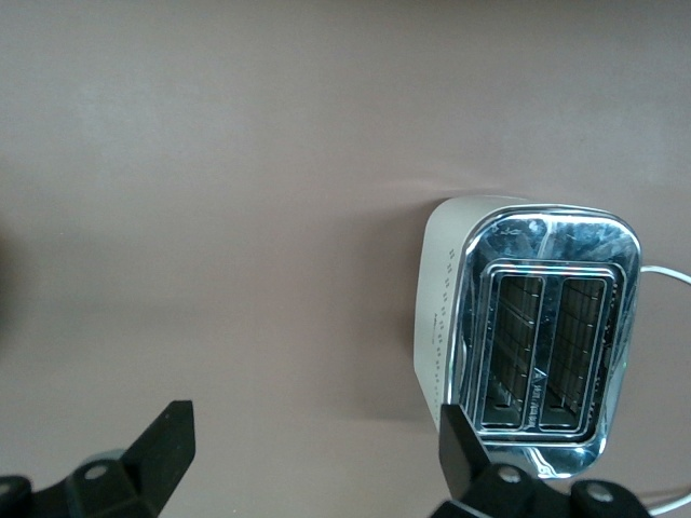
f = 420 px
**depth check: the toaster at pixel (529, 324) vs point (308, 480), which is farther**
point (308, 480)

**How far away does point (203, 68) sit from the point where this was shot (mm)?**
465 millimeters

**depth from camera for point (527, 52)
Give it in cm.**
46.9 centimeters

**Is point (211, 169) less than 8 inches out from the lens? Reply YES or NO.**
NO

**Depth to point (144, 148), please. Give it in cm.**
48.1 centimeters

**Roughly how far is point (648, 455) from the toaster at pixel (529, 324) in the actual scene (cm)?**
40.3 centimeters

